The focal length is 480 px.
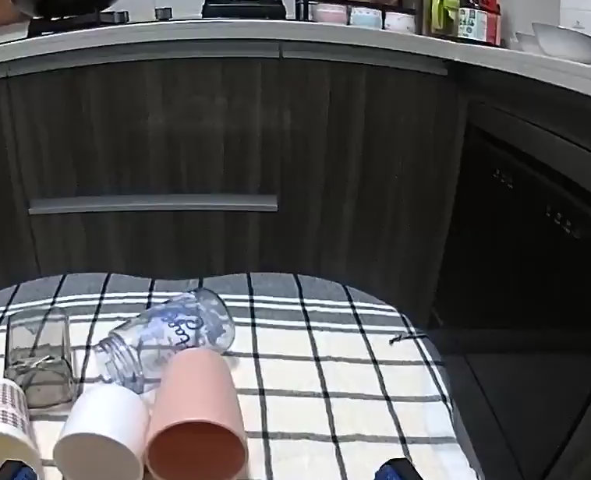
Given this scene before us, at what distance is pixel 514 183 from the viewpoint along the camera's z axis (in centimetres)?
80.4

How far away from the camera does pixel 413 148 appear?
1.056 meters

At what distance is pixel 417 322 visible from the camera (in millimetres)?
1236

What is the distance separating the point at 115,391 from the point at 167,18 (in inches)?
36.76

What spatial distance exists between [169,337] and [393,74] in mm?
801

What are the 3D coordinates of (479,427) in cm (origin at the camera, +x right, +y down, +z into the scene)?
(38.2, 34.9, 86.2)

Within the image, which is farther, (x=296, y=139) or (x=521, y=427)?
(x=296, y=139)

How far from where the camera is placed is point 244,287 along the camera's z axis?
1.977 ft

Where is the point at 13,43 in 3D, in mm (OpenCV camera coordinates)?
(-566, -457, 847)

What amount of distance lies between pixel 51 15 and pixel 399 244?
3.505 feet

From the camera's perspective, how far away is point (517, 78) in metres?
0.771

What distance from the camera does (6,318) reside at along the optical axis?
19.66 inches

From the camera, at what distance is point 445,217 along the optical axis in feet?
3.694

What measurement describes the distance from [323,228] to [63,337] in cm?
77.5

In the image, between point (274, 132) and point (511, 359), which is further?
point (274, 132)

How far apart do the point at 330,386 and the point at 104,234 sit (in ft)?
2.668

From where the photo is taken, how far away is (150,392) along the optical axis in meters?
0.412

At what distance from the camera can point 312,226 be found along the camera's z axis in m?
1.115

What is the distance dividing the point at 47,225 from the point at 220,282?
672 mm

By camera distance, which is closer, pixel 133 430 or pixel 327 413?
pixel 133 430

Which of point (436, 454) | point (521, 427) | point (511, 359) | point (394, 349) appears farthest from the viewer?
point (511, 359)

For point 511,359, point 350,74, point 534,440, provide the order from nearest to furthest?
point 534,440, point 511,359, point 350,74

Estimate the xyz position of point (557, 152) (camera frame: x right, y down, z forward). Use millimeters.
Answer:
(409, -152, 663)
